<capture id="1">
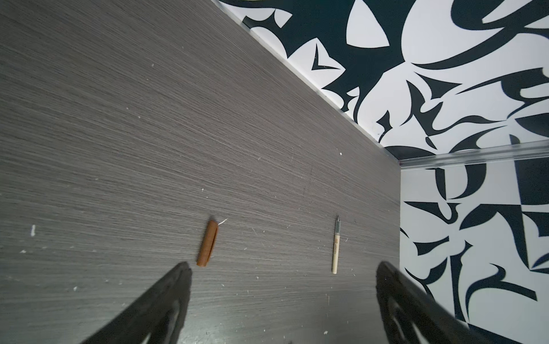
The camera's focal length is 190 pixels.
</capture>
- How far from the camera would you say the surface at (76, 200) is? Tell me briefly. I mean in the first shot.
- The surface at (76, 200) sits 207 millimeters from the camera.
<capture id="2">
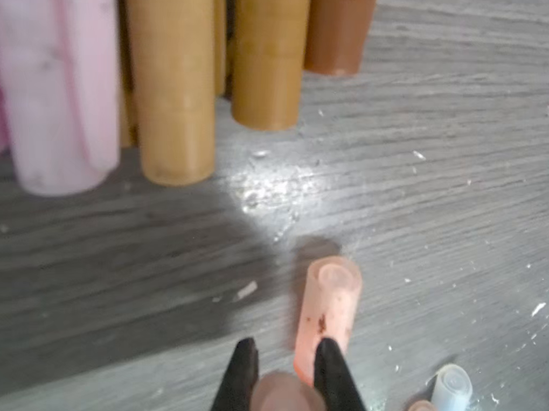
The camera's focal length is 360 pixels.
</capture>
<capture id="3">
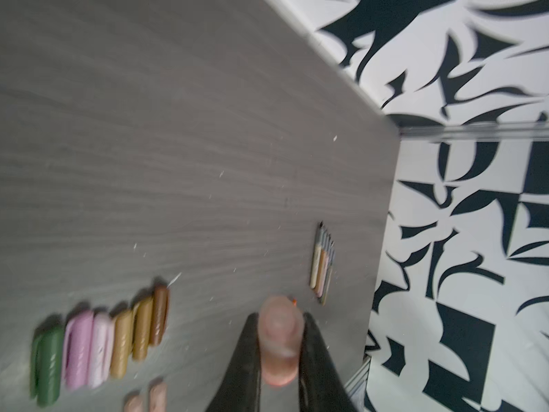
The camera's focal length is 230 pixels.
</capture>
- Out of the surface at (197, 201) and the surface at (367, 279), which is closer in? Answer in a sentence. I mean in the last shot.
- Comparing how far the surface at (197, 201) and the surface at (367, 279) are from the camera, the nearer is the surface at (197, 201).
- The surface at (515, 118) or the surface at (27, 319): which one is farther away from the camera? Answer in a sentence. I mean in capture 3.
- Between the surface at (515, 118) and the surface at (27, 319), the one lying at greater depth is the surface at (515, 118).
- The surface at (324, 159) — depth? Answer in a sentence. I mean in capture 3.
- Measured from the camera, the surface at (324, 159) is 438 millimeters away.
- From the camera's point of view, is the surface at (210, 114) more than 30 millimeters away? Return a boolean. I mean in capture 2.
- True
